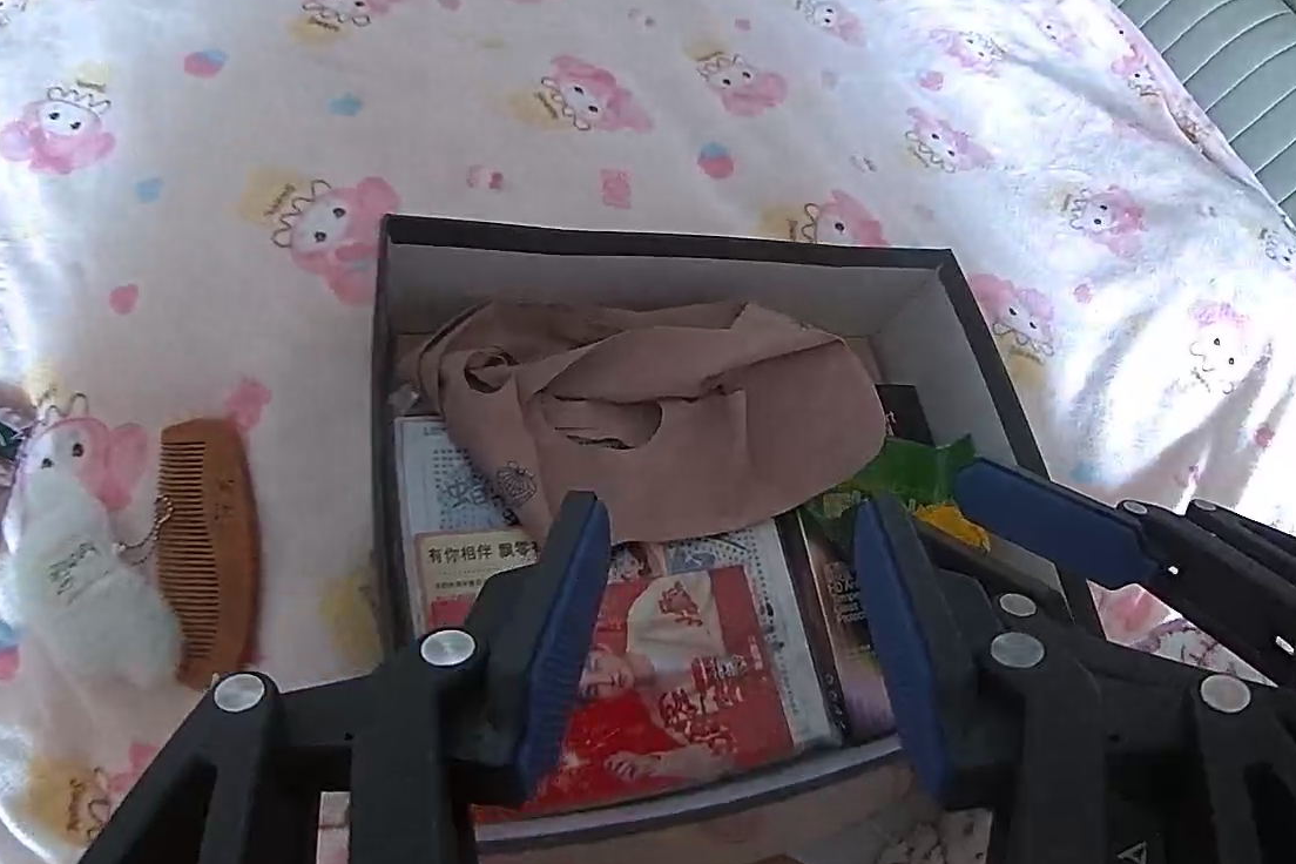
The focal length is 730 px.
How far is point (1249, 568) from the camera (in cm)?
12.6
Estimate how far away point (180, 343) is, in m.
0.28
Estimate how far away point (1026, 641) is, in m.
0.08
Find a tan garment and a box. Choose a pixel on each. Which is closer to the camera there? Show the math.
Tan garment: pixel (700, 418), depth ≈ 32.7 cm
Box: pixel (908, 302), depth ≈ 42.0 cm
Comparison: 32.7 < 42.0
Closer to the camera: tan garment
